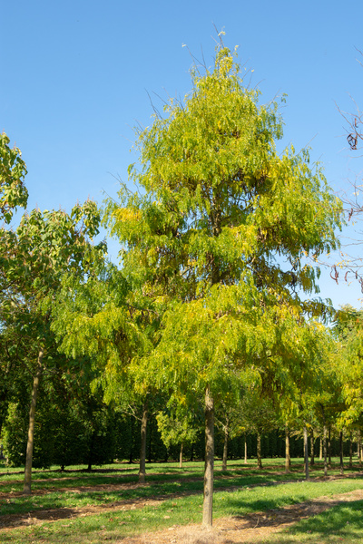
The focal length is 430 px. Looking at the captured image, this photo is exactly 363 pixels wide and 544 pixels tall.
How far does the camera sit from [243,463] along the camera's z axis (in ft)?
127

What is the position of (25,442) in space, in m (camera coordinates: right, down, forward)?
(-8.33, 9.15, 23.20)

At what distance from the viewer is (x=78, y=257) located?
1324cm

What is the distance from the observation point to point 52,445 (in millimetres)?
24484

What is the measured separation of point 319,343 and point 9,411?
826 inches

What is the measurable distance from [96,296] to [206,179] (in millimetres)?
3082

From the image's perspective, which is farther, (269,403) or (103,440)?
(103,440)

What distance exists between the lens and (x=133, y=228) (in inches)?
317

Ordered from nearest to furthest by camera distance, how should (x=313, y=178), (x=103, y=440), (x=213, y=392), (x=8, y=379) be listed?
(x=213, y=392) → (x=313, y=178) → (x=8, y=379) → (x=103, y=440)

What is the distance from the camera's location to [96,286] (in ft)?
25.6

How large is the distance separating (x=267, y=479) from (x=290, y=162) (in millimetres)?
19846

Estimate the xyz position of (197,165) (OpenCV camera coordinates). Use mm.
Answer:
(302, -2030, 8258)

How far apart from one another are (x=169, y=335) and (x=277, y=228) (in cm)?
297

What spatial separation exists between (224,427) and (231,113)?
26732 mm

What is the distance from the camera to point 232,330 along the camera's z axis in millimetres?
6754

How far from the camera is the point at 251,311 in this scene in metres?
7.21

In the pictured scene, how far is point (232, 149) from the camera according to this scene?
27.4 feet

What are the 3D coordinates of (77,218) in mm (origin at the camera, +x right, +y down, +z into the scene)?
(-3262, -1667, 13617)

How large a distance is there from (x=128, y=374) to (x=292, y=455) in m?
53.6

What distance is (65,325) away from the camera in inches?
300

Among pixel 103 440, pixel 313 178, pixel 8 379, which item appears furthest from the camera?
pixel 103 440

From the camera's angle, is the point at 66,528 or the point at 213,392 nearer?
the point at 213,392

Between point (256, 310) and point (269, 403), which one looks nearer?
point (256, 310)
